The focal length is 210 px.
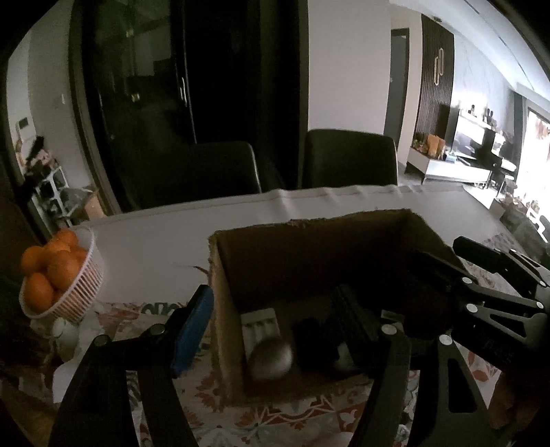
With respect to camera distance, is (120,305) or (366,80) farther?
(366,80)

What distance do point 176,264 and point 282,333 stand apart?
225 mm

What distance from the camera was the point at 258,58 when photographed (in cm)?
100.7

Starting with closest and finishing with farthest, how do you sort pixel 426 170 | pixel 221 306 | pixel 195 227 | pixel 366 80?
pixel 221 306
pixel 195 227
pixel 366 80
pixel 426 170

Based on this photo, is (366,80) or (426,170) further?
(426,170)

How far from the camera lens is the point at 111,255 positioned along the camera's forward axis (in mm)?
369

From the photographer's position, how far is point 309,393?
92mm

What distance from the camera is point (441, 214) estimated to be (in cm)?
45.9

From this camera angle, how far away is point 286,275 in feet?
0.802

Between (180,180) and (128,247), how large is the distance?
0.238 metres

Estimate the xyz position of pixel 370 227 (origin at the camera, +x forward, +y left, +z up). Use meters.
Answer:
(0.216, -0.108, 0.007)

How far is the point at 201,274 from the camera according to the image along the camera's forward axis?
0.340 metres

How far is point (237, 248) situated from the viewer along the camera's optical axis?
19.9cm

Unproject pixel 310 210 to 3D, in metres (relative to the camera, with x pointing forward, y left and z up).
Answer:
(0.469, -0.086, 0.051)

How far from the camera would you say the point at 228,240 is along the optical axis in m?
0.191

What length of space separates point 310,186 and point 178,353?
2.311 ft

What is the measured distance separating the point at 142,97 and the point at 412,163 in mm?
2855

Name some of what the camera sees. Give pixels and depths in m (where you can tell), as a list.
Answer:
- white ridged tray (260, 326): 0.246 m
- grey ball (271, 358)
